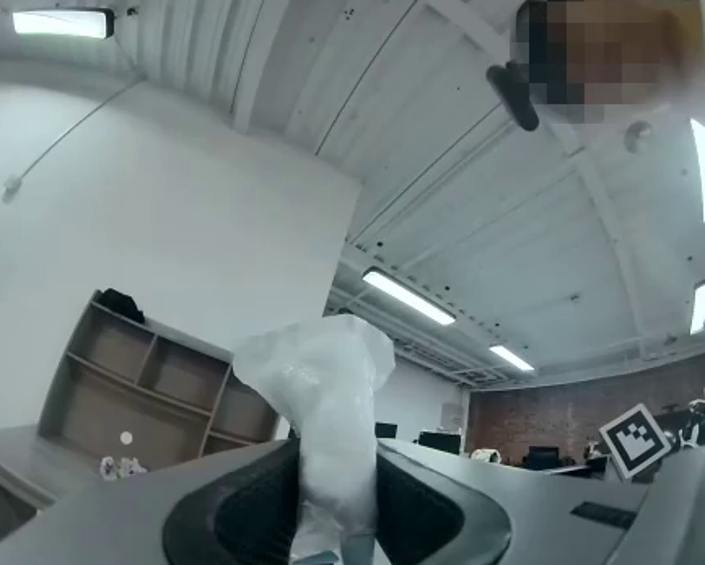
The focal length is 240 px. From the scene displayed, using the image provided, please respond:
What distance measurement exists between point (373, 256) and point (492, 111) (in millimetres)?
1729

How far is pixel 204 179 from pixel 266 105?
0.774 meters

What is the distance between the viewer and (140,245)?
916 mm

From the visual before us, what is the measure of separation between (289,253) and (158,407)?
3.233 feet

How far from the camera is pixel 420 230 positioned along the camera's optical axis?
2.241m

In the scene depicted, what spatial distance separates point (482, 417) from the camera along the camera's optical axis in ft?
14.966

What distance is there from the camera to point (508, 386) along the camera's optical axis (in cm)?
437.2

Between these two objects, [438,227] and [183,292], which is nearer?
[183,292]

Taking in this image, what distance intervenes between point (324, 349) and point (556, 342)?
181.88 inches

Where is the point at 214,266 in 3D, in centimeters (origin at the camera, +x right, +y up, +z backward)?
(-66.2, 9.2, -107.5)

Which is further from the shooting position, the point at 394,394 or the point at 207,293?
the point at 394,394

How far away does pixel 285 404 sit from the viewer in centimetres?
9.9

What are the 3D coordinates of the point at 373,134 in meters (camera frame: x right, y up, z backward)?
(0.156, 1.034, -1.605)

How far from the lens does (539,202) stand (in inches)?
65.82

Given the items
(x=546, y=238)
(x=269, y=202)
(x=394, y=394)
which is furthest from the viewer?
(x=394, y=394)

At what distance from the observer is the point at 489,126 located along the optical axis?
4.469 ft

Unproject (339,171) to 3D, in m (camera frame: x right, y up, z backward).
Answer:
(-0.093, 0.870, -1.859)

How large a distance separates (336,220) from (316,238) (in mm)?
237

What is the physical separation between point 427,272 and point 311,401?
2756 millimetres

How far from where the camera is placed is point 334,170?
6.027 feet

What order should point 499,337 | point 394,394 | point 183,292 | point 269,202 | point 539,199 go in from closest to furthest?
point 183,292
point 269,202
point 539,199
point 499,337
point 394,394

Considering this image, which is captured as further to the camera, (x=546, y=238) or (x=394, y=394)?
(x=394, y=394)

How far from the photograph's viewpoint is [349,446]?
0.085m
